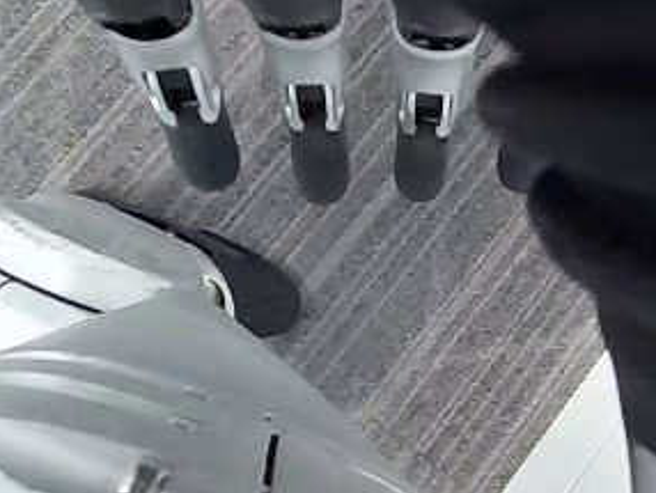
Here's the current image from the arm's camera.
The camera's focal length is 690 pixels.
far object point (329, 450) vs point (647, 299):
point (329, 450)
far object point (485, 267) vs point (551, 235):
point (485, 267)
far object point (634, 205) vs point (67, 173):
point (67, 173)
